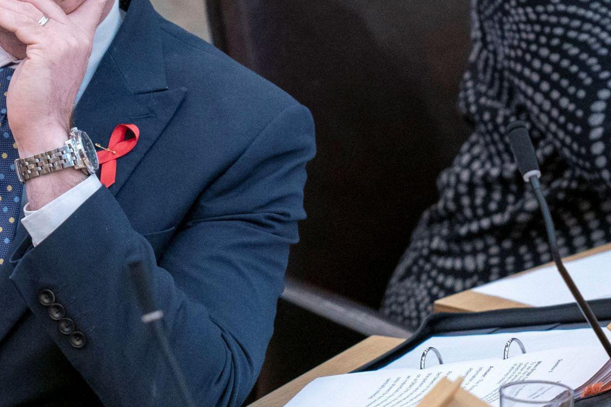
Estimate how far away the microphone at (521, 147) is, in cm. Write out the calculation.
Edges: (513, 121), (529, 180)
True size across the line of sight ≈ 4.7 cm
Size in the image = √((529 - 513)² + (180 - 121)²) = 61 px
Focal length ≈ 7720 px
Depth = focal length × true size / size in the image = 7720 × 4.7 / 61 = 594.8 cm
